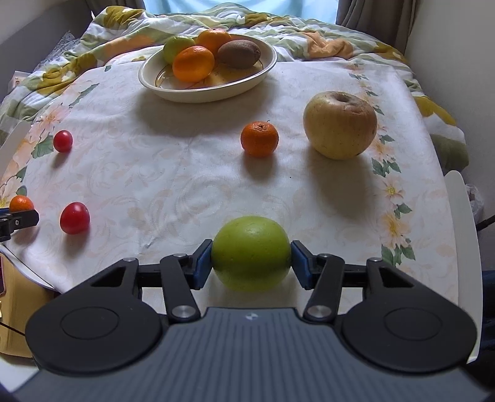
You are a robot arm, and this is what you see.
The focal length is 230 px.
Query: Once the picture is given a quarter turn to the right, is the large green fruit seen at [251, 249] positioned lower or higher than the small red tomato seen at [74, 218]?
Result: lower
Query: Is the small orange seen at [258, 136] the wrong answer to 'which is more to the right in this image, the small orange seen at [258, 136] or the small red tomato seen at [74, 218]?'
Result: no
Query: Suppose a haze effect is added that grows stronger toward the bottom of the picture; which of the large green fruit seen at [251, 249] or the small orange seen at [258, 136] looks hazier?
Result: the large green fruit
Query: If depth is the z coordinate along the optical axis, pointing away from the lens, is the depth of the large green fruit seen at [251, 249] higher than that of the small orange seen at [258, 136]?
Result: no
